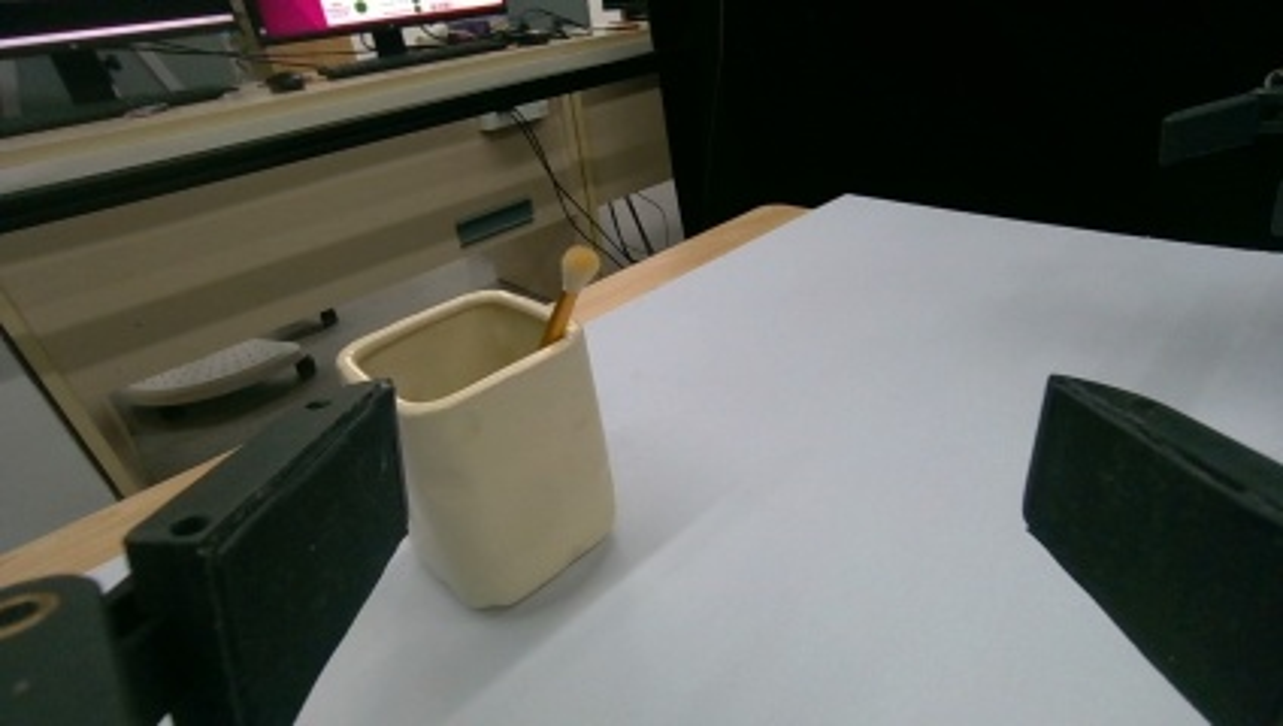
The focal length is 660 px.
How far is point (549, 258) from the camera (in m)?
1.972
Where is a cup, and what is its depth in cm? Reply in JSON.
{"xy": [500, 455], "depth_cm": 24.2}
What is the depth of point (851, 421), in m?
0.361
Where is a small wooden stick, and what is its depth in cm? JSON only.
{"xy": [567, 285], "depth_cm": 23.5}
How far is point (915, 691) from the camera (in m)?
0.226
